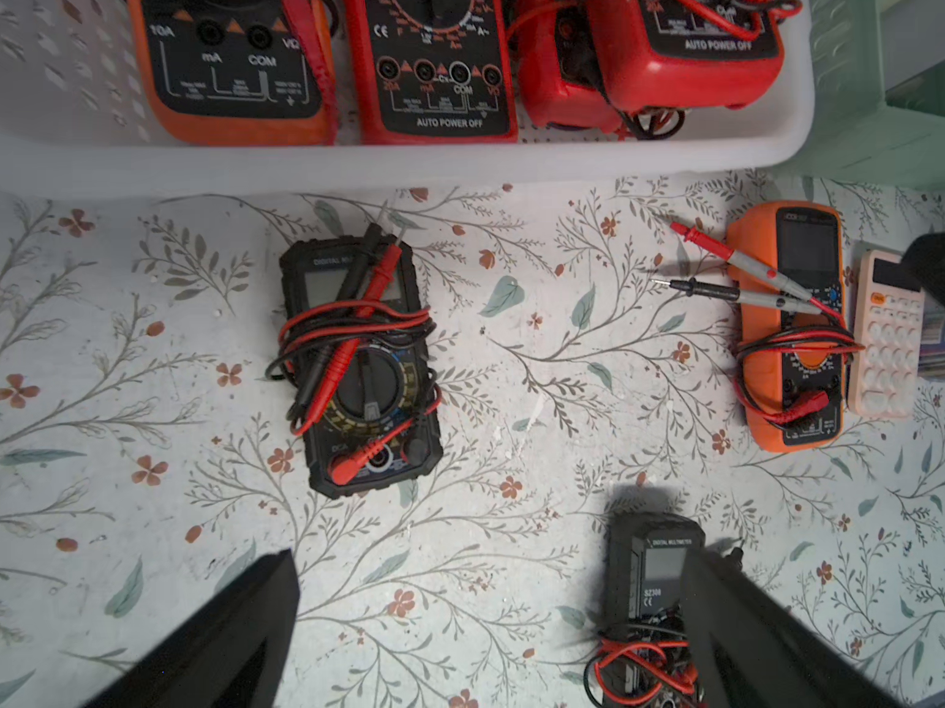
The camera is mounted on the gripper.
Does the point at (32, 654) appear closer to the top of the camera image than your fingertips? No.
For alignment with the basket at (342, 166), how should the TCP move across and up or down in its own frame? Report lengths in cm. 4.6 cm to the left; 7.5 cm up.
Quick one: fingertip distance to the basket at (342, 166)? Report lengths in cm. 12.0 cm.
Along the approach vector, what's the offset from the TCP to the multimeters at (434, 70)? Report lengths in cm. 19.0 cm.
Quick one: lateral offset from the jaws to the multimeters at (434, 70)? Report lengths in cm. 2.5 cm to the left.
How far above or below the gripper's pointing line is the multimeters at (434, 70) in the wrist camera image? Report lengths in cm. 10.9 cm up.
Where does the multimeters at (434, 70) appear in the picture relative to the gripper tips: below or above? Above.
